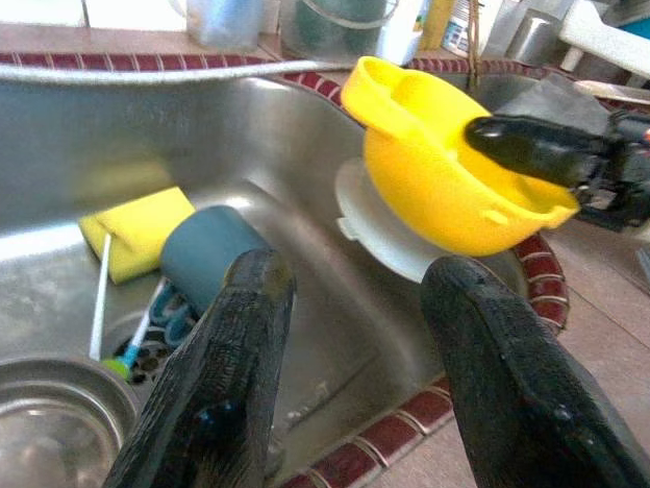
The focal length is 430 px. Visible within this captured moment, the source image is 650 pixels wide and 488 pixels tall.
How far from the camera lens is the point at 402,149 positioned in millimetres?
200

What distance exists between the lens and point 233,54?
386mm

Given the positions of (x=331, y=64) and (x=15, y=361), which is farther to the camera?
(x=331, y=64)

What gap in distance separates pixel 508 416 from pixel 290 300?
5.5 cm

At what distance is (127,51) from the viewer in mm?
340

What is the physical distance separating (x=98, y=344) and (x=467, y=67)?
1.836ft

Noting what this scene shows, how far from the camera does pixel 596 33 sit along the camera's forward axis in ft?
2.037

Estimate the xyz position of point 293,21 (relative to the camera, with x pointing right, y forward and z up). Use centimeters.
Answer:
(-2.9, 37.7, 20.1)

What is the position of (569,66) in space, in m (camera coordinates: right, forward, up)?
(0.400, 0.680, 0.291)

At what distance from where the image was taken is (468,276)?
0.087 metres

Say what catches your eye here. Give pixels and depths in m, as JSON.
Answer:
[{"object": "sponge", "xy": [136, 227], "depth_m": 0.361}, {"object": "cup", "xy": [205, 260], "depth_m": 0.318}, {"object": "bowl", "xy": [438, 172], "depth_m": 0.193}, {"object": "white disc", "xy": [382, 236], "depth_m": 0.231}]

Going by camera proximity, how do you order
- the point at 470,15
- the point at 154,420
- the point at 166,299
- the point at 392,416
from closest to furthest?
the point at 154,420 → the point at 392,416 → the point at 166,299 → the point at 470,15

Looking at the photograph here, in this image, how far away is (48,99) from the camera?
0.295 m

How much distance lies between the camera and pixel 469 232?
0.199 metres

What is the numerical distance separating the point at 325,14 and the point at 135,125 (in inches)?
7.43

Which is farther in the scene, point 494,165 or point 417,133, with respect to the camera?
point 494,165

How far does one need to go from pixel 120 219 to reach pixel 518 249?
1.038 feet

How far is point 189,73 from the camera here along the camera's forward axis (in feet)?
1.124
